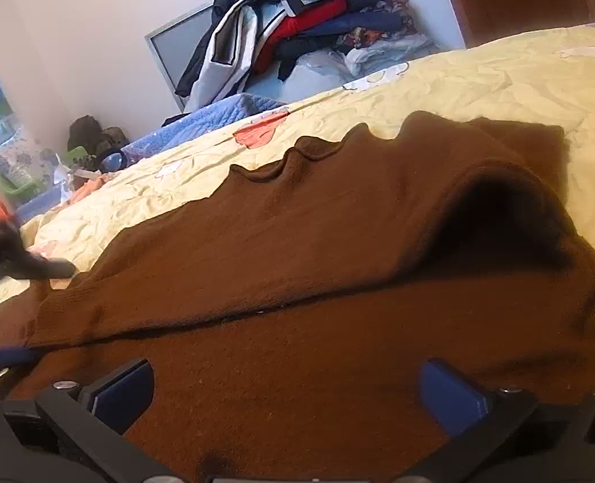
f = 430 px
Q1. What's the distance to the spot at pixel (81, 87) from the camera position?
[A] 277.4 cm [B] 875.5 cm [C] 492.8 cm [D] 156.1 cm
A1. [A] 277.4 cm

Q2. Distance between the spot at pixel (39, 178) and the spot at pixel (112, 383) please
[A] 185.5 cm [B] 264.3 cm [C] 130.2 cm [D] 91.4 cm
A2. [B] 264.3 cm

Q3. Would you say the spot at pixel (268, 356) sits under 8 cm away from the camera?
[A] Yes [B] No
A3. [B] No

